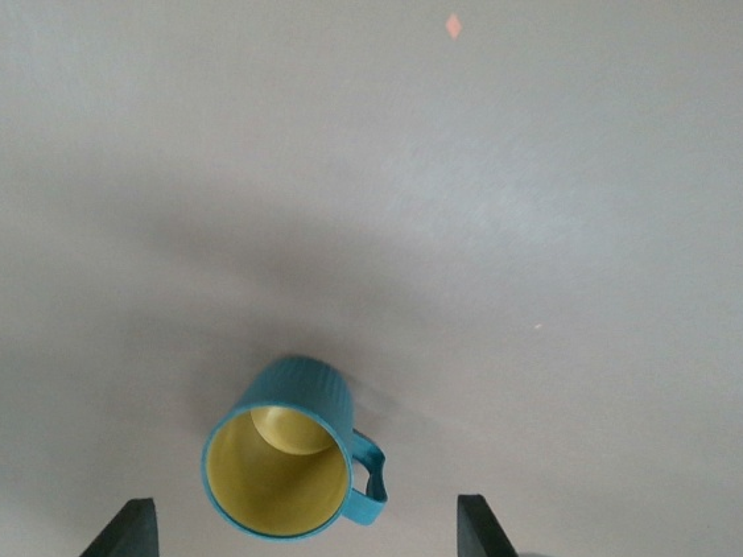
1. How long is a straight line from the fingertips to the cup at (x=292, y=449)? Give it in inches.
8.1 inches
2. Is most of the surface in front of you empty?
Yes, most of the surface is bare.
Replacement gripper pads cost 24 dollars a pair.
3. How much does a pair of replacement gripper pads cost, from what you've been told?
A pair of replacement gripper pads costs 24 dollars.
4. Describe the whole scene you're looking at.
A blue-teal mug with a yellow inside sits on a plain grey surface, with its open end facing me and its handle to the right. The dark tips of my gripper show at the bottom edge, and there is a small pinkish diamond-shaped mark near the top. The rest of the surface is mostly empty, with some soft shadows.
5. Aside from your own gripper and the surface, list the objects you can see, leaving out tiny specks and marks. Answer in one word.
Mug
